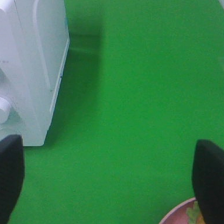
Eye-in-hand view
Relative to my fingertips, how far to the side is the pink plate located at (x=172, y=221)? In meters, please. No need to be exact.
right: 0.08
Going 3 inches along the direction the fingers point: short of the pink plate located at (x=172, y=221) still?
yes
